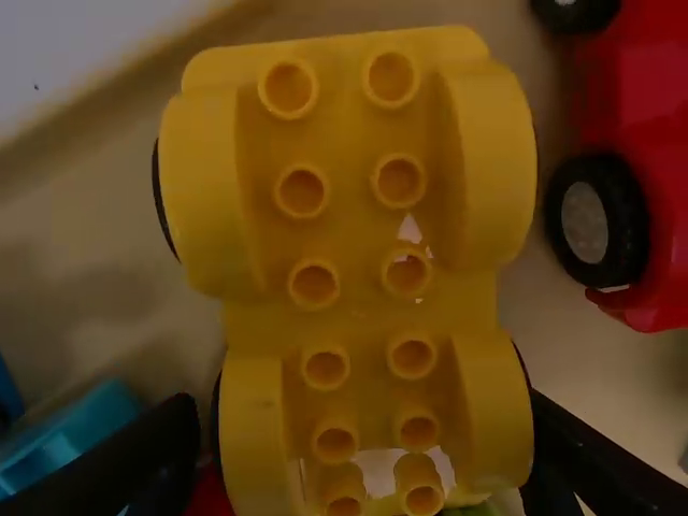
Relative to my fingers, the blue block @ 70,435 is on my left.
